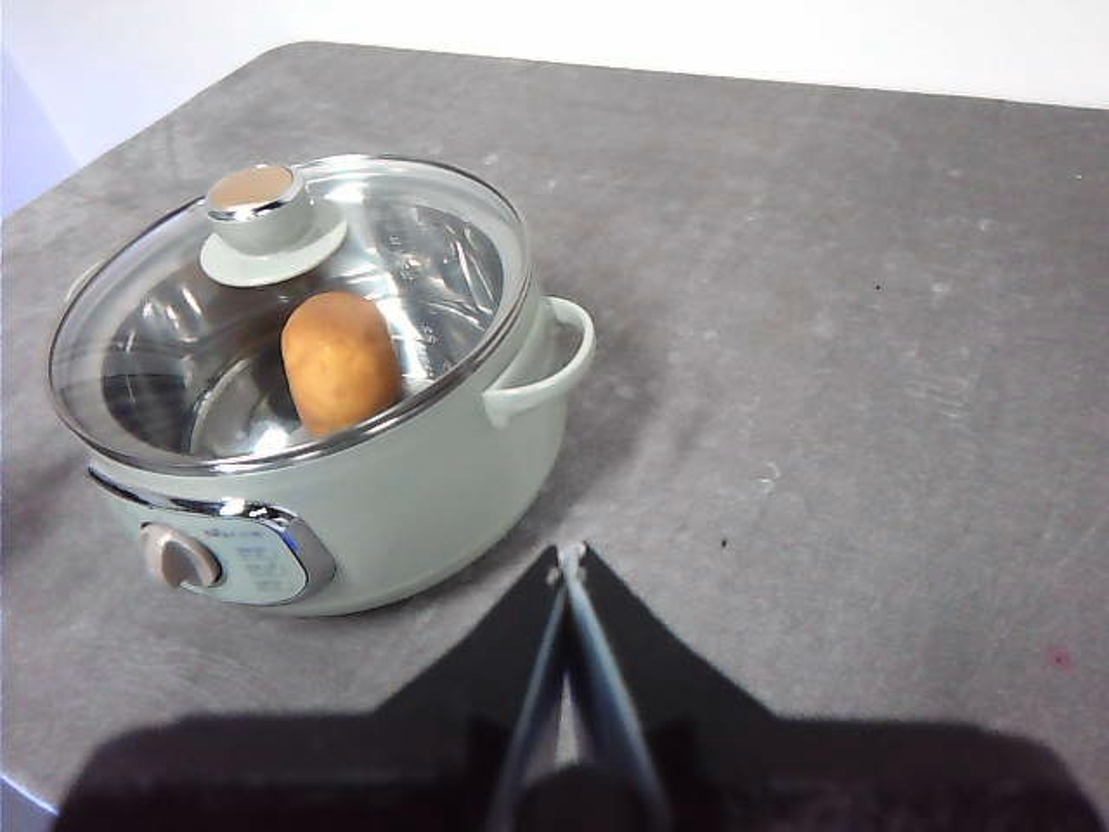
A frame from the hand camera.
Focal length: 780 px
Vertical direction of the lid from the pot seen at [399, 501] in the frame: up
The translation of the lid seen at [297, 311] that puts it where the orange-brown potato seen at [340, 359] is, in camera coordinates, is 2.9 centimetres to the right, 2.8 centimetres down and 1.9 centimetres back.
